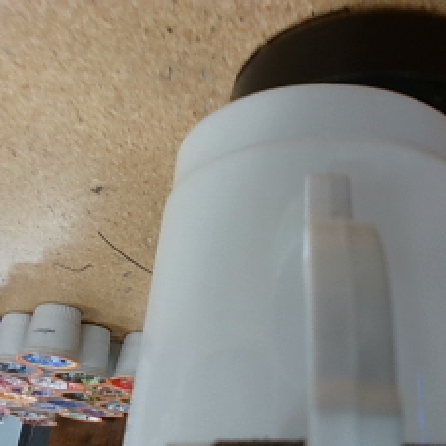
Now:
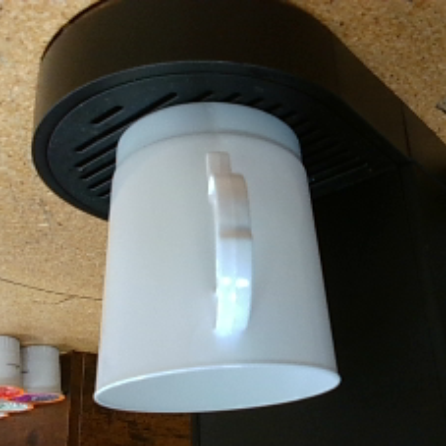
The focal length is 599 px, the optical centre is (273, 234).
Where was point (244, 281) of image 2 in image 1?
moved
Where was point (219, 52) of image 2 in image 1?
[406, 65]
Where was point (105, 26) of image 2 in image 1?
[301, 44]
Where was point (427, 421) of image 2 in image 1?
out of view
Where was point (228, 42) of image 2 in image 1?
[415, 56]
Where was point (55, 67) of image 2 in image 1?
[254, 80]
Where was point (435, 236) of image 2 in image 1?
out of view
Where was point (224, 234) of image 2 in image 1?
moved
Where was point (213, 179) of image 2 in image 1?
moved
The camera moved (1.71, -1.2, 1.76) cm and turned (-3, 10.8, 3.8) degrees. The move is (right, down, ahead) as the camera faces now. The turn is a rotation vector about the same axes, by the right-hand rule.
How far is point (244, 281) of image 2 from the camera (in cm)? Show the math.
Same point in image 1: it moved, so can't triangulate
Depth by eye ≈ 14.1 cm
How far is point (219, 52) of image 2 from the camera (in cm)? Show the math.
Same point in image 1: (406, 65)
Lens distortion: small
Without the rotation = (406, 65) rotated by (3, -10.8, -3.8) degrees = (280, 30)
Shift in x = 280 - 219 = 61 px
Pixels from centre = 280 - 273 = 7 px
Depth = (focal length × move right - pixels from centre × move ahead) / shift = (599 × 1.71 - 7 × 1.76) / 61 = (1024.29 - 12.32) / 61 = 1011.97 / 61 = 16.6 cm
